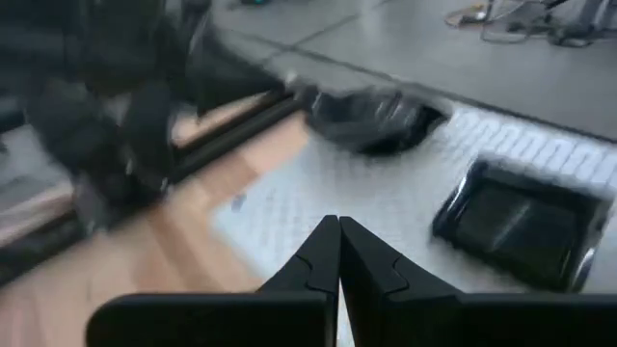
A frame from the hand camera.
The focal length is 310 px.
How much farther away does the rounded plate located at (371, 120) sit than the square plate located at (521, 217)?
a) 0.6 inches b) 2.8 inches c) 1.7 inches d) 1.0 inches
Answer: b)
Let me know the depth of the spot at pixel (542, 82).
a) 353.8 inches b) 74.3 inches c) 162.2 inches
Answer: b)
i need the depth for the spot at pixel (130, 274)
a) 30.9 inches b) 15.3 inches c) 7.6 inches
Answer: b)
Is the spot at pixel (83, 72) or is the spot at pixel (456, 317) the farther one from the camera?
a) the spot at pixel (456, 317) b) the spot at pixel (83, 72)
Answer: b)
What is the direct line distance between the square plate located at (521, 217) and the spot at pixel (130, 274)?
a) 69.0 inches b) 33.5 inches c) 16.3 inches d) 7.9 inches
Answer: c)
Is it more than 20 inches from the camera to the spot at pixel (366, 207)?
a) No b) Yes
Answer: a)
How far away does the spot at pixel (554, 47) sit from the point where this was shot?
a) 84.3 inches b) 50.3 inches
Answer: a)
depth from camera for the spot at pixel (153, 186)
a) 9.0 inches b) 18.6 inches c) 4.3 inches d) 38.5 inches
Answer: b)
